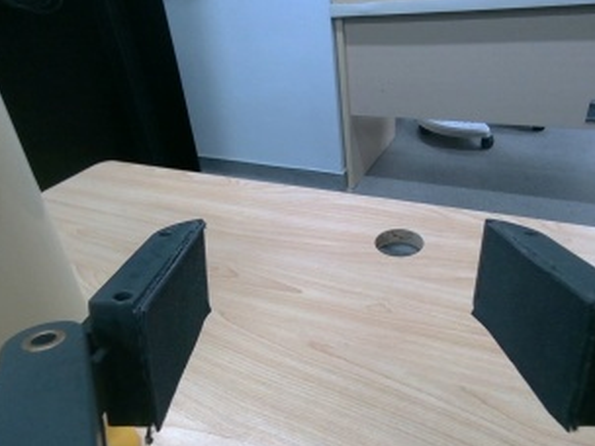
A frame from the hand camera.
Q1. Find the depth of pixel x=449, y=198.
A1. 159.2 cm.

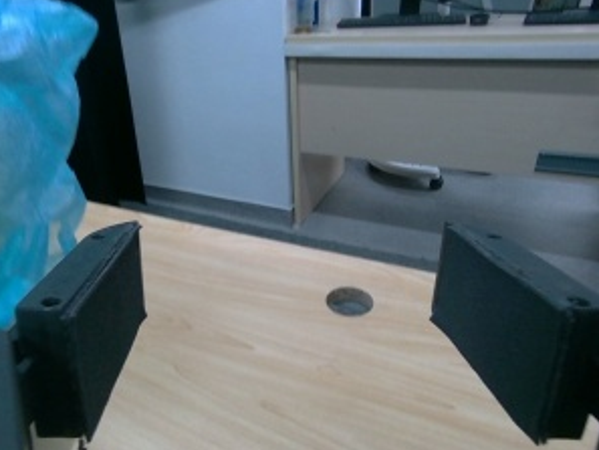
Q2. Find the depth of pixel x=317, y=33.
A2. 147.7 cm.

